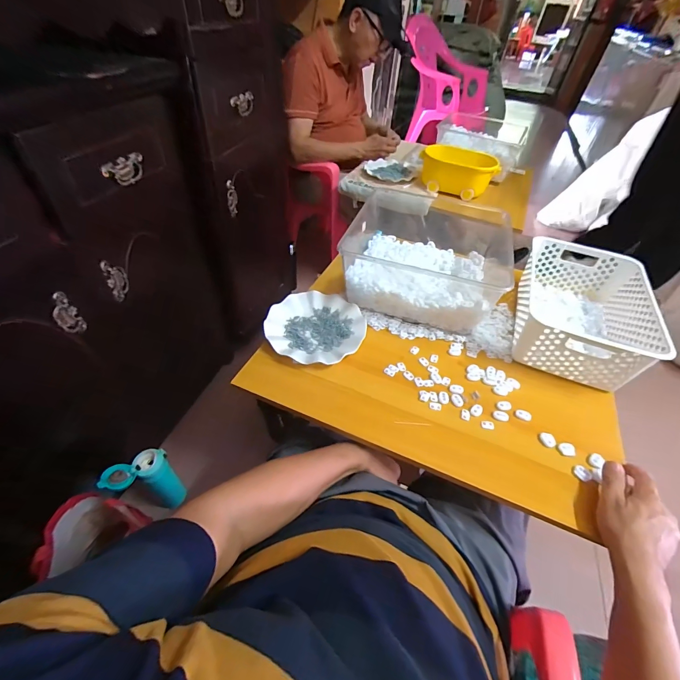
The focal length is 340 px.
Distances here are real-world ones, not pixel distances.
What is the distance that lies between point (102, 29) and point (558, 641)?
0.99m

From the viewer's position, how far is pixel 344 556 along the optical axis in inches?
13.08

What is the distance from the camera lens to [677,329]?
51.72 inches

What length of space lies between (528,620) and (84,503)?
2.575ft

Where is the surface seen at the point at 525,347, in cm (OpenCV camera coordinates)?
(32.2, 1.3, 58.8)

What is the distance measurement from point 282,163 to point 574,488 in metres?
1.09

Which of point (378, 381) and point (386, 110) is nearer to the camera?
point (378, 381)

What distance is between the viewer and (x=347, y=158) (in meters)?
1.25

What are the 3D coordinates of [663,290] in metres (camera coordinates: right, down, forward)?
(1.506, -0.229, 1.582)

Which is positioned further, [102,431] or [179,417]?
[179,417]

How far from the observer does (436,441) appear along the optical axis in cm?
53.9

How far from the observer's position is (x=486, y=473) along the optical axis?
1.668 ft

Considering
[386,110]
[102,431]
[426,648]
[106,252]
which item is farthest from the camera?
[386,110]

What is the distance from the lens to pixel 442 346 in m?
0.64

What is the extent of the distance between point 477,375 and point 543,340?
11.9 centimetres

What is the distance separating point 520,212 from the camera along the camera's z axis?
1118 millimetres

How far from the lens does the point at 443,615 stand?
1.001 feet

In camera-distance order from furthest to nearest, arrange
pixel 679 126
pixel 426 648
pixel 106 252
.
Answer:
pixel 679 126 → pixel 106 252 → pixel 426 648

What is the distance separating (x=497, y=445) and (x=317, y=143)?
1156mm

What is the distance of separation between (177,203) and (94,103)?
24.6cm

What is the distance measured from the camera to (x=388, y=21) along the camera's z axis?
1136 millimetres

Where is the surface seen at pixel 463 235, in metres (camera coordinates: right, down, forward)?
(0.523, -0.444, 1.442)

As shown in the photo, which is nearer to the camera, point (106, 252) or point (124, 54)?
point (124, 54)
